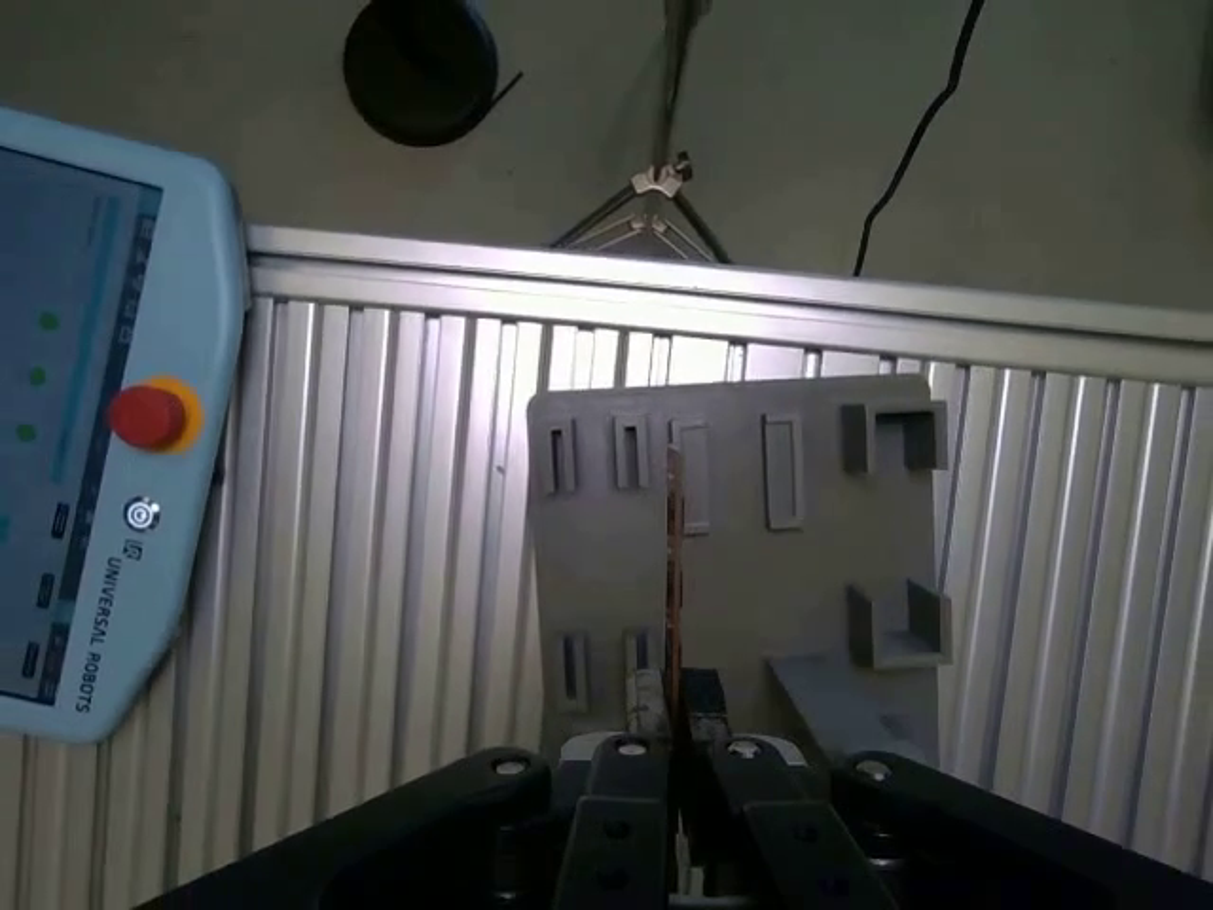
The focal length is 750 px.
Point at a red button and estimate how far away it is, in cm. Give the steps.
Position in the image: (144, 416)
Opposite edges: (146, 387), (146, 448)
Apparent span = 448 - 387 = 61 px
Real span ≈ 2.8 cm
Depth = focal length * real span / apparent span = 750 * 2.8 / 61 = 34.4 cm
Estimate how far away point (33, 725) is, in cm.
36.5
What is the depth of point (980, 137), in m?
1.150
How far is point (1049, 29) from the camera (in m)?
1.136
